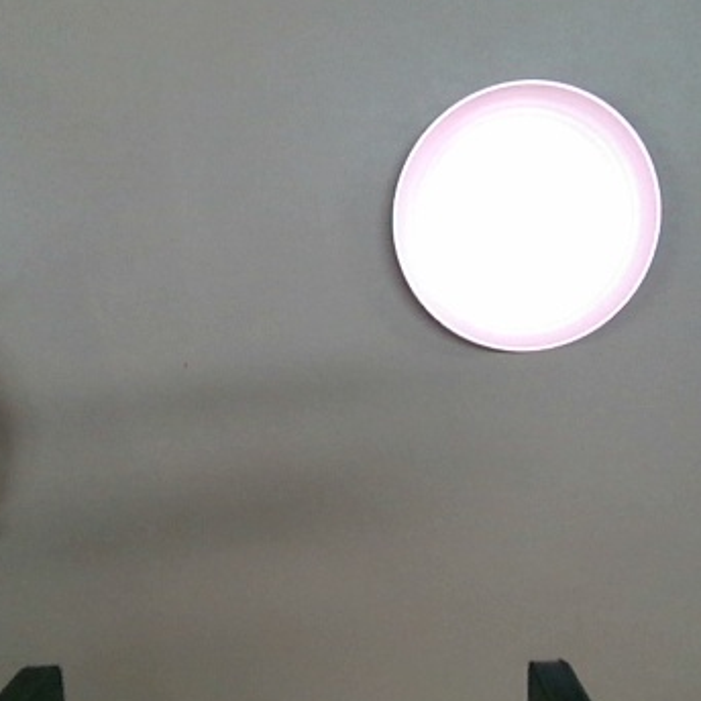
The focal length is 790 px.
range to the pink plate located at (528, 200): 59.3 centimeters.
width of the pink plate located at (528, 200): 19.6 centimeters.
